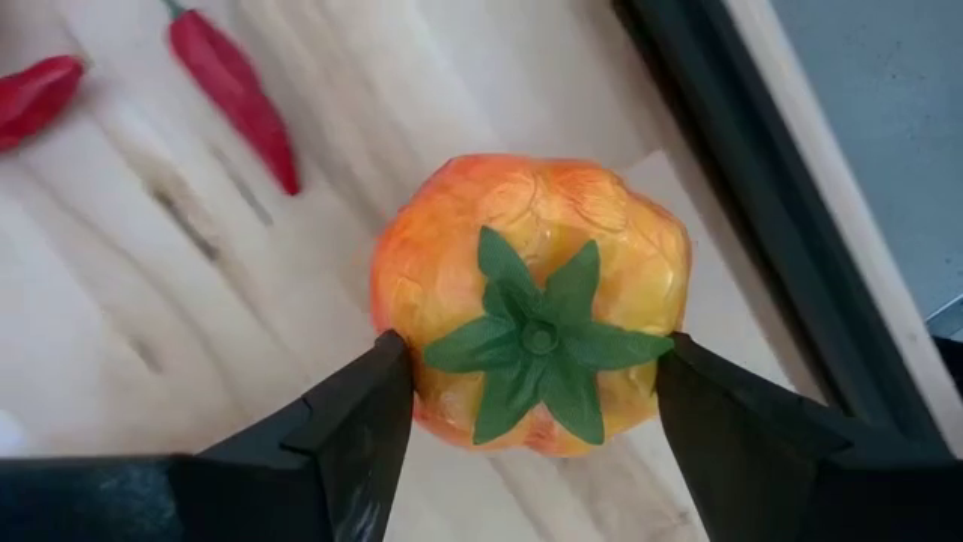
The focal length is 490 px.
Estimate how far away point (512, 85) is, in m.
0.15
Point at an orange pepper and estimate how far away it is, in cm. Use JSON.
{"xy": [557, 204], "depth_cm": 10.1}
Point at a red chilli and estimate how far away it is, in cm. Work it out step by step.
Position in the image: (215, 60)
Endpoints: (218, 106), (256, 75)
Span in the image = √((256 − 218)² + (106 − 75)²) = 49 px
True span ≈ 1.4 cm
Depth = focal length × true span / span in the image = 490 × 1.4 / 49 = 14.0 cm
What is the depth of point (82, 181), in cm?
14.4
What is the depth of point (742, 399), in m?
0.07
